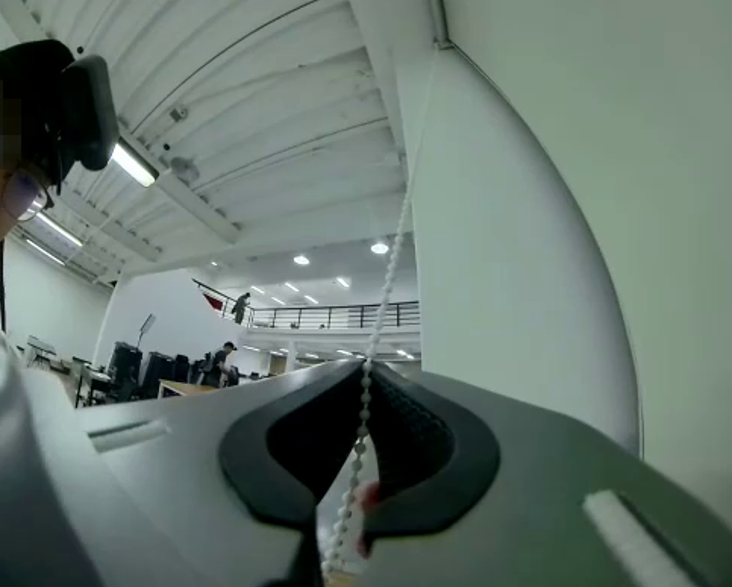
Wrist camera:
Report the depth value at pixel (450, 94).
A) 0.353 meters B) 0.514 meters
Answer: A)
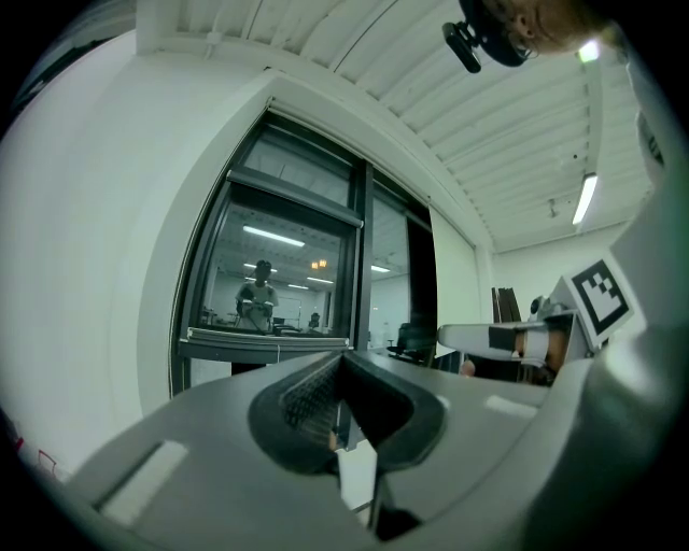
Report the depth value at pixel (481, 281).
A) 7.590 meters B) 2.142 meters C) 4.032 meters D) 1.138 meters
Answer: B)
